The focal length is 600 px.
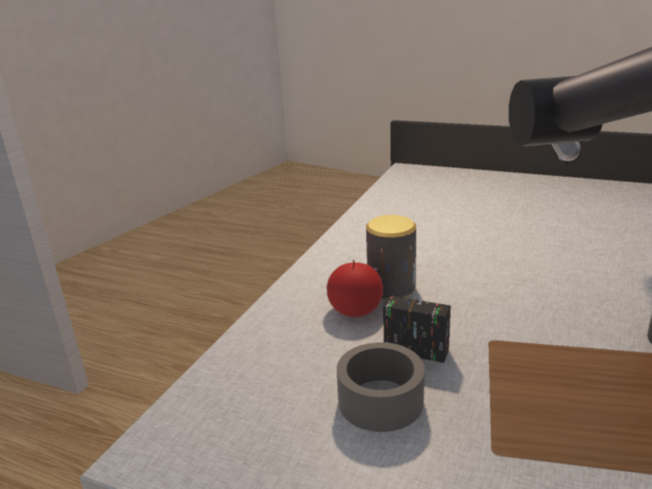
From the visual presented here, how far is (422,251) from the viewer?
1.03 meters

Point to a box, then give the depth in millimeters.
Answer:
(418, 327), 741 millimeters

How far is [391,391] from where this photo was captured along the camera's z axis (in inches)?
24.97

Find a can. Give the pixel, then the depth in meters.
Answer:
(393, 253), 0.855 meters

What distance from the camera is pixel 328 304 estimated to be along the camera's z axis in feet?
2.92

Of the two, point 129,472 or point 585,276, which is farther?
point 585,276

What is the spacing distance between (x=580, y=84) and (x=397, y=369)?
0.37m

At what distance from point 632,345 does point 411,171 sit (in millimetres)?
736

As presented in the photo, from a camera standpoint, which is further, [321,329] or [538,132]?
[321,329]

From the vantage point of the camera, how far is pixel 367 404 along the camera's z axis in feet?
2.08

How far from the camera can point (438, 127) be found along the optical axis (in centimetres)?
138.8

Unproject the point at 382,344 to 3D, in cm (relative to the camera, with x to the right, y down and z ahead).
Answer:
(6.7, 11.9, 71.2)

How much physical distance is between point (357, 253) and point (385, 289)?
169 millimetres

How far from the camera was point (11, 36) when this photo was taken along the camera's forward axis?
247.4cm

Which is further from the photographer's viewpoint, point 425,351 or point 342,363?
point 425,351

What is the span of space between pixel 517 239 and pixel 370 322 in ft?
1.20

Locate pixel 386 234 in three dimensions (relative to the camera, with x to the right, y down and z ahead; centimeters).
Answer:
(8.6, -1.4, 84.5)

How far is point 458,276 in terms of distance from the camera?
0.94 metres

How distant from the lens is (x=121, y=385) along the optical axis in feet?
6.57
